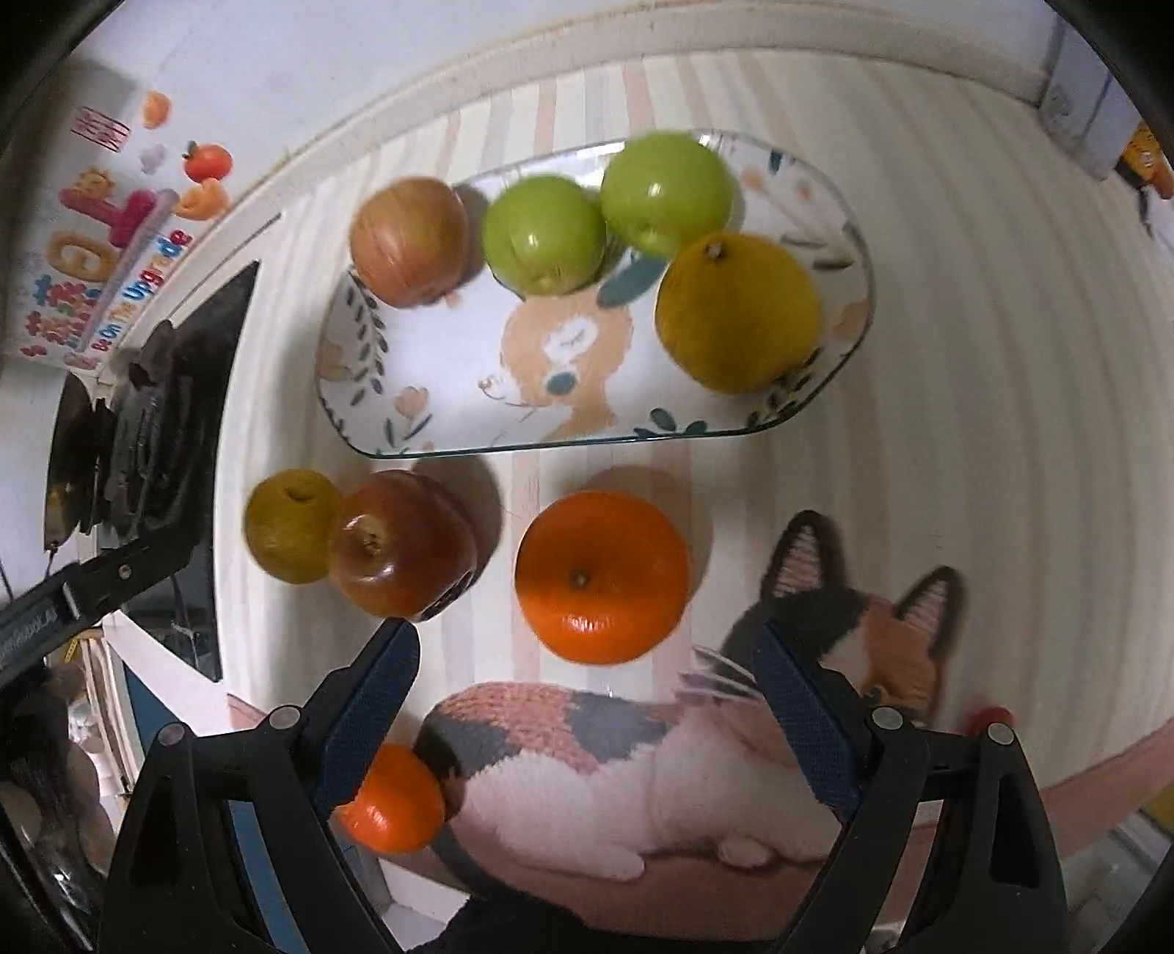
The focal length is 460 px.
<question>If the arm must grab whichever item is horizontally nearer the right edge of the image, which does it take, the reddish-brown apple at pixel (401, 541) or the orange at pixel (601, 574)?</question>
<answer>the orange</answer>
<question>In a copy of this image mirrored top-to-bottom, is the orange at pixel (601, 574) to the right or left of the reddish-brown apple at pixel (401, 541)?</question>
<answer>right</answer>
